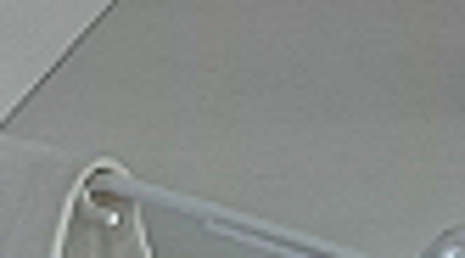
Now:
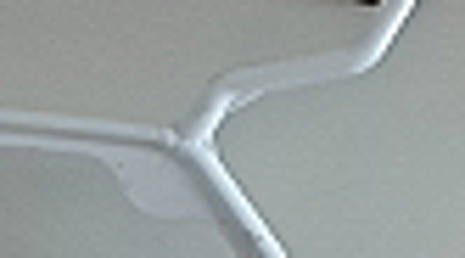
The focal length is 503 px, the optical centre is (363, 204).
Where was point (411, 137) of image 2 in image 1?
out of view
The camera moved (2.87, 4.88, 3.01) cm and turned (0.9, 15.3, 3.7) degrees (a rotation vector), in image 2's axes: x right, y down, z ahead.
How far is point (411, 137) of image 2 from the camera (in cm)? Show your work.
Match in image 1: out of view, so can't triangulate
Depth by eye ≈ 16.0 cm
